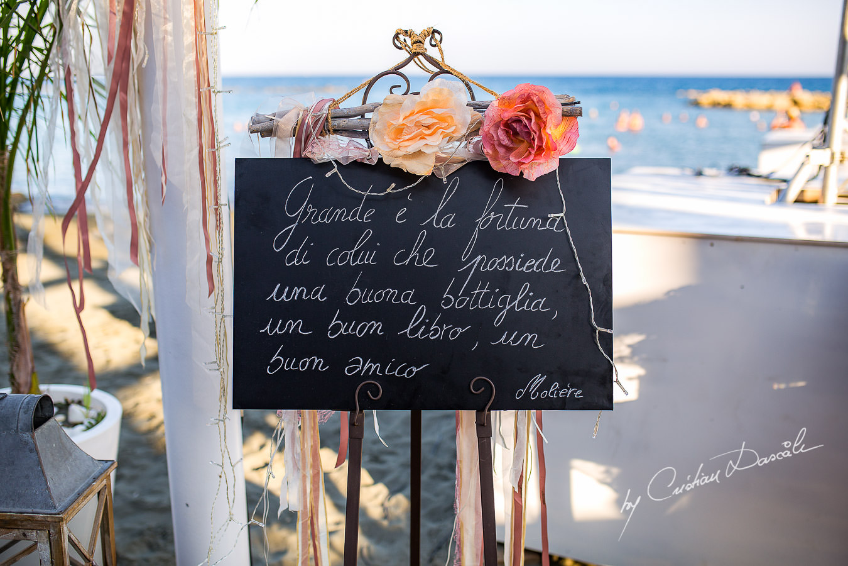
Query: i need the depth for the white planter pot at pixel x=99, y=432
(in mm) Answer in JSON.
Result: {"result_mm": 1448}
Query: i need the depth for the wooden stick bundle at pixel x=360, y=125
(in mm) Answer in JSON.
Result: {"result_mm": 920}
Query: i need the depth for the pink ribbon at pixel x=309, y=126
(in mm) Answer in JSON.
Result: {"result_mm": 932}
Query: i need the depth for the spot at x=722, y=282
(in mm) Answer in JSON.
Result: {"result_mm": 1326}
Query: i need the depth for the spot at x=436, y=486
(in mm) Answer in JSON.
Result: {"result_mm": 1996}
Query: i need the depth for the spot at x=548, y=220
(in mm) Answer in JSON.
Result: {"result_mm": 919}
